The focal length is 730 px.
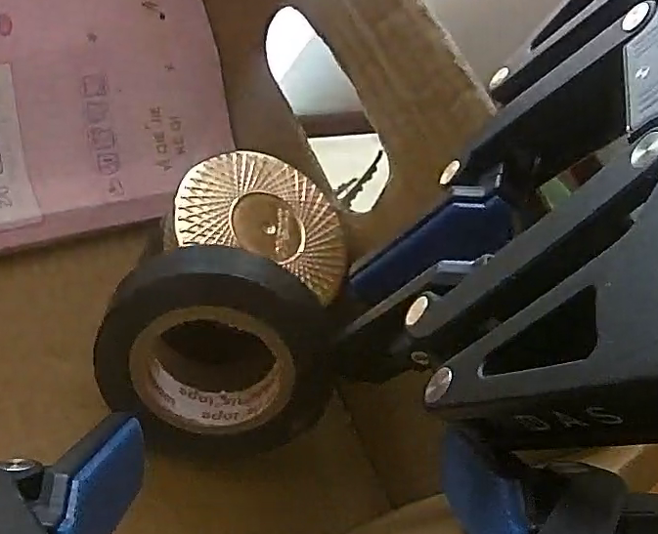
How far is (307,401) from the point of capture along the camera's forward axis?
0.182 m

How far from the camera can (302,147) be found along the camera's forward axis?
0.224m

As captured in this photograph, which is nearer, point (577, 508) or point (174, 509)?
point (577, 508)

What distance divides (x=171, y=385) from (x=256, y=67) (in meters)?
0.107

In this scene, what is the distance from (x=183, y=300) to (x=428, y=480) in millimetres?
99

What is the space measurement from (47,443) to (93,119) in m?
0.099

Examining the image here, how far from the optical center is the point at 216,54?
24.3cm

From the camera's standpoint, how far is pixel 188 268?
0.528 feet

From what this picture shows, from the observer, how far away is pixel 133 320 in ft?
0.543

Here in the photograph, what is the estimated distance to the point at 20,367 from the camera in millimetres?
188

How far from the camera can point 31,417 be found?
0.185 metres

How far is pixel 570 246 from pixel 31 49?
0.571ft

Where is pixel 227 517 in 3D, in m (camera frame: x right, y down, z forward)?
(-0.029, 0.072, 0.201)

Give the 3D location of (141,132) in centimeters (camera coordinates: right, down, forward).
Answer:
(-5.9, -4.3, 22.4)

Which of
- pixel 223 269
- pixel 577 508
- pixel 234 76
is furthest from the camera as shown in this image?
pixel 234 76

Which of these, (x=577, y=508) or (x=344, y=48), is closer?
(x=577, y=508)

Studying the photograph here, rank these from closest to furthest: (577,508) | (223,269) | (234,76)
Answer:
(577,508) → (223,269) → (234,76)

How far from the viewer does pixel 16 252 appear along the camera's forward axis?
201mm

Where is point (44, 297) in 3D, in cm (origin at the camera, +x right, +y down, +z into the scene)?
(-8.2, 0.9, 20.1)

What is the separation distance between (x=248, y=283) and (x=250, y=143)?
0.294 feet

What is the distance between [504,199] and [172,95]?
126 mm

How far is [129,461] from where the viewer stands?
0.406 ft
